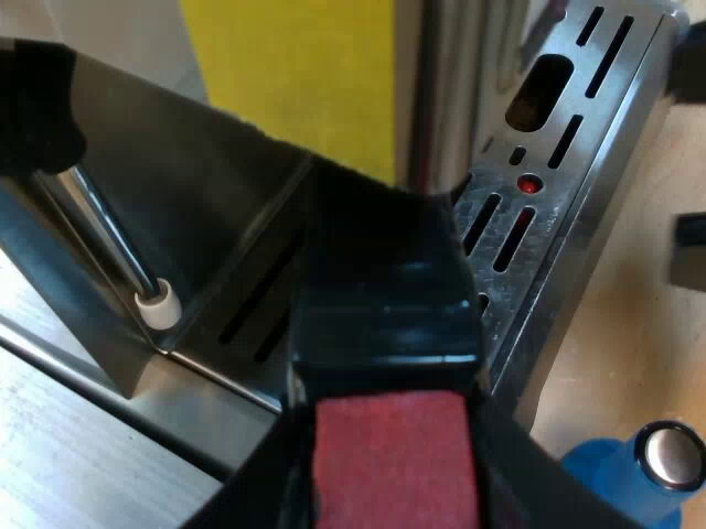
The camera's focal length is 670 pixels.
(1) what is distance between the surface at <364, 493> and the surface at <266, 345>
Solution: 18.1 centimeters.
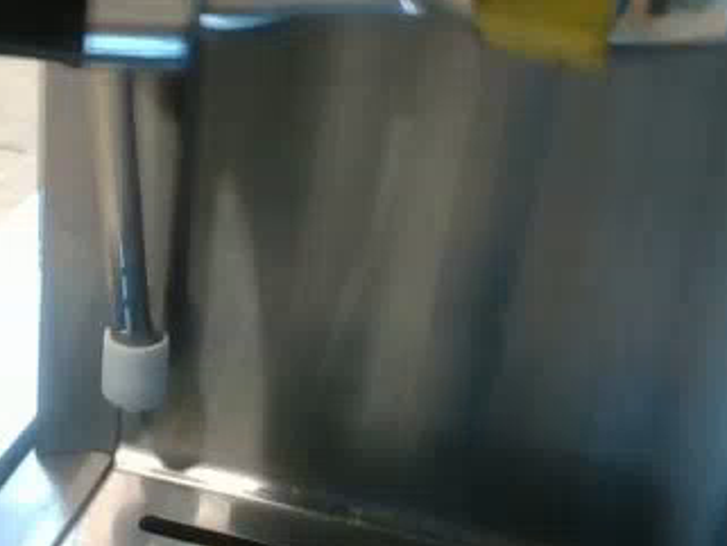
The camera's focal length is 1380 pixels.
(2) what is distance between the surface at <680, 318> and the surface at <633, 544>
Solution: 5.2 centimeters.
